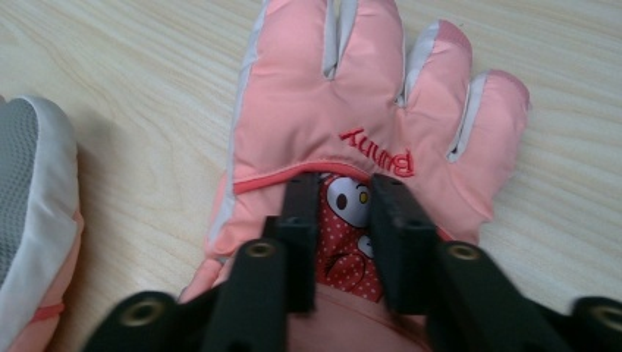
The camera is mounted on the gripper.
true distance the spot at <386, 238> to the spot at <19, 225>:
12 cm.
pink glove pixel:
<352, 125>
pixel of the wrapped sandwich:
Not in the image.
